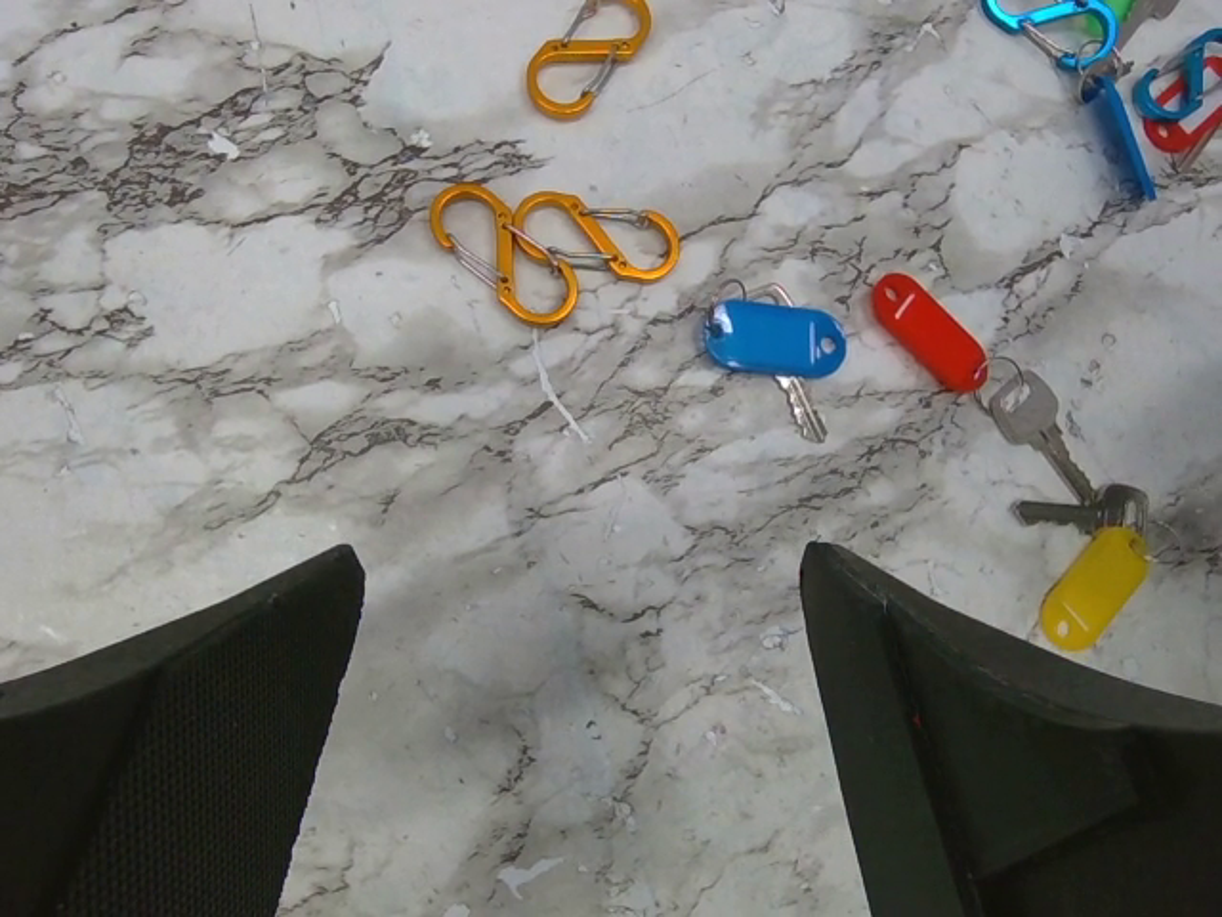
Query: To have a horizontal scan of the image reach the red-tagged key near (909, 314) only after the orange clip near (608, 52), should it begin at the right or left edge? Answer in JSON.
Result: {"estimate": "left"}
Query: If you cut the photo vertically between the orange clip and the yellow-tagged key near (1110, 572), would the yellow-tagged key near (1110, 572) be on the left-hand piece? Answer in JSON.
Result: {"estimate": "no"}
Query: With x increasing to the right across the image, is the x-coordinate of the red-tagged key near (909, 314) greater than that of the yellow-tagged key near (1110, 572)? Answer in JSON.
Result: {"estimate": "no"}
